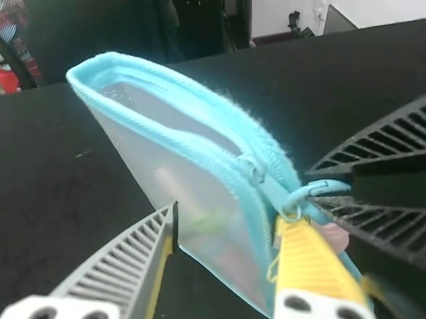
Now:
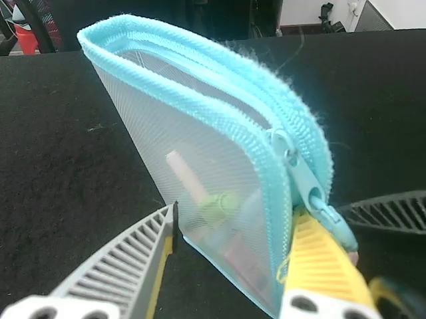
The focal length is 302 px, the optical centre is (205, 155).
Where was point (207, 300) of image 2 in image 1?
[205, 301]
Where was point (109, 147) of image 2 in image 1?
[98, 170]
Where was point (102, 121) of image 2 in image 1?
[90, 147]
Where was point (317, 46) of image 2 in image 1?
[284, 60]
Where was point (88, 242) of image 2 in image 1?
hidden
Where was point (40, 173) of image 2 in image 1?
[33, 202]
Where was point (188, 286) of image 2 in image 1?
[186, 290]
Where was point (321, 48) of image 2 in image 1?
[288, 60]
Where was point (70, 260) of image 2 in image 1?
hidden
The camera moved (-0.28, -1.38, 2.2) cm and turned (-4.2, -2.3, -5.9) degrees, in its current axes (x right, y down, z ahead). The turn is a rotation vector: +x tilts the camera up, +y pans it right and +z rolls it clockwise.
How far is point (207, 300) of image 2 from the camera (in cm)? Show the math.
Match in image 1: (205, 301)
Lens distortion: small
With the camera's turn undone = (205, 301) rotated by (4.2, 2.3, 5.9) degrees = (203, 274)
Disparity in y = 274 − 300 = -26 px
Pixels from centre = 274 − 155 = 119 px
Depth = (focal length × move down − pixels from centre × move ahead) / disparity = (302 × (-1.38) − 119 × 2.2) / (-26) = (-416.76 − 261.8) / (-26) = -678.56 / (-26) = 26.1 cm
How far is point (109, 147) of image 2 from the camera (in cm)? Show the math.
Match in image 1: (98, 170)
Lens distortion: small
With the camera's turn undone = (98, 170) rotated by (4.2, 2.3, 5.9) degrees = (112, 138)
Disparity in y = 138 − 147 = -9 px, too small to triangulate
Depth ≈ 39.1 cm
